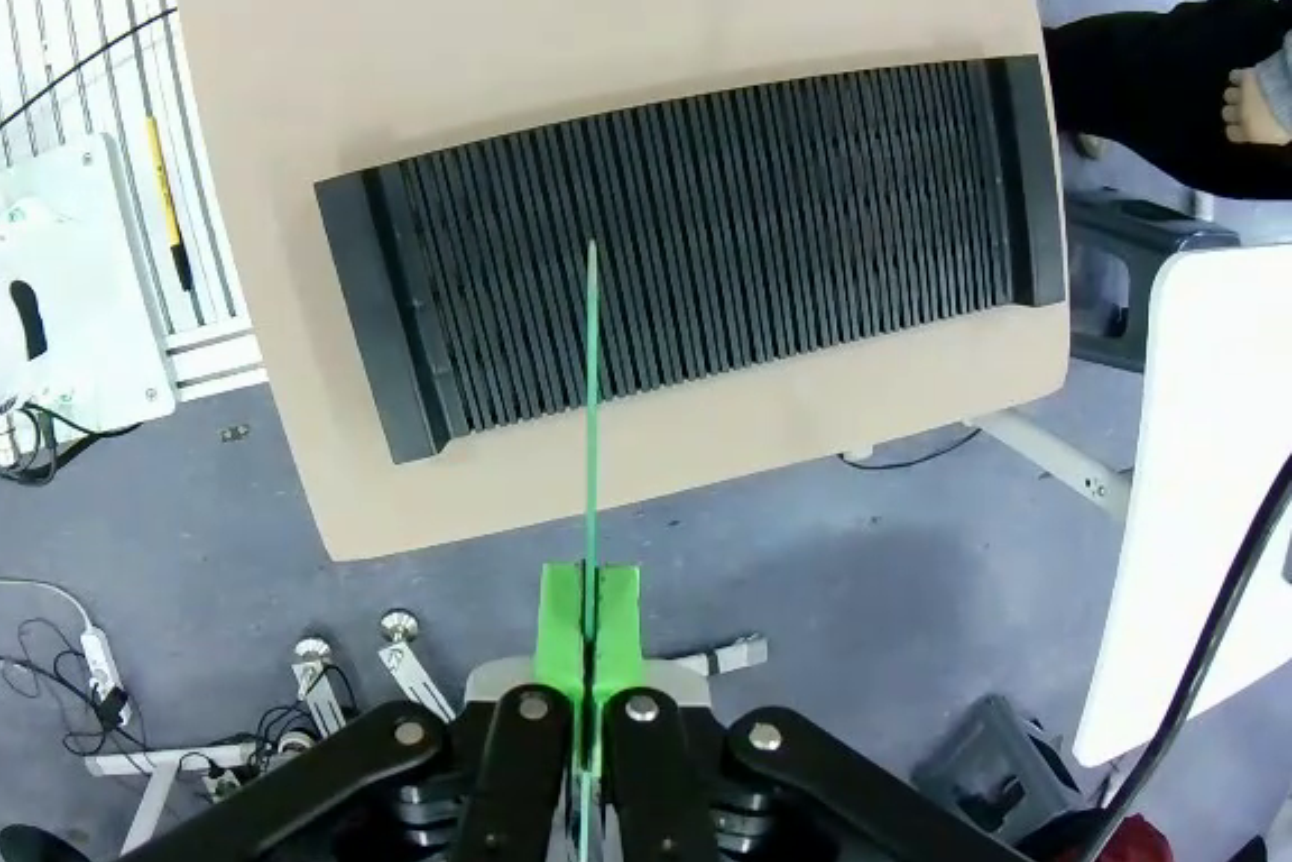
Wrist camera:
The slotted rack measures 17.7 cm across.
